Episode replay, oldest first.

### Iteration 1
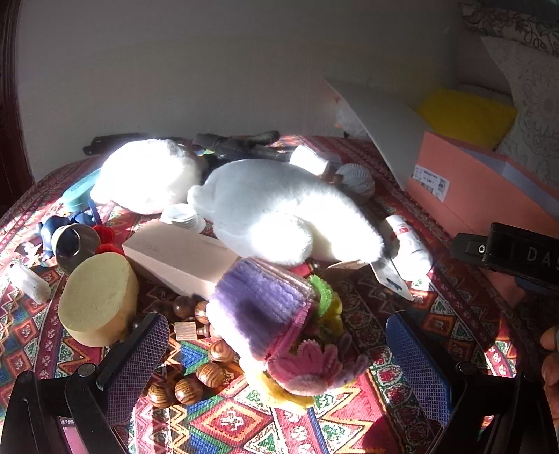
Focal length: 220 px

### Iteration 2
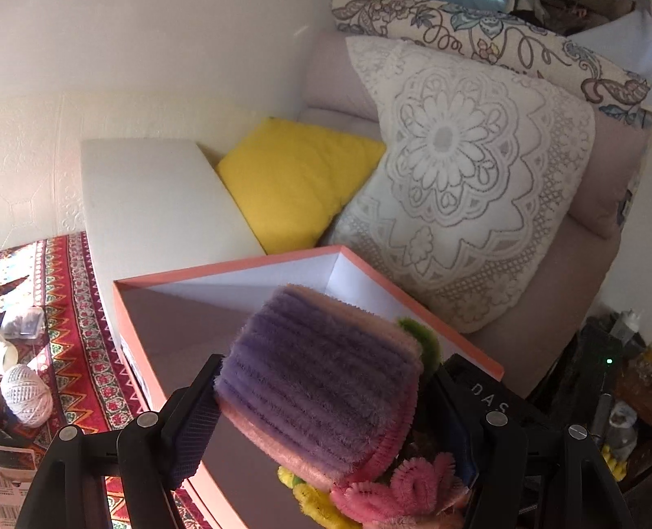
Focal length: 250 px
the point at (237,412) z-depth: 79 millimeters
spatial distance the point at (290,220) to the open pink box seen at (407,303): 305 millimeters

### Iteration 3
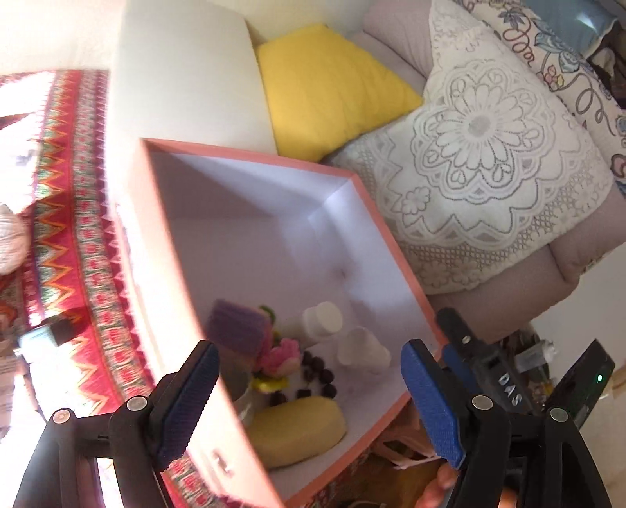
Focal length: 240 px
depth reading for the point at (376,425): 203 millimeters
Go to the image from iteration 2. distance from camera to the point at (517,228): 408 millimeters
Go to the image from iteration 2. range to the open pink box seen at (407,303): 381 millimeters
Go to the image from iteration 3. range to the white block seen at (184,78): 316 millimeters
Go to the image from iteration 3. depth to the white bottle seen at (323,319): 272 millimeters
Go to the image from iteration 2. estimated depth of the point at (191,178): 527 millimeters
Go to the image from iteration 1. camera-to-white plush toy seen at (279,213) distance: 186 millimeters
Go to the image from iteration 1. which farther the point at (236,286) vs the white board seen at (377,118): The white board seen at (377,118)
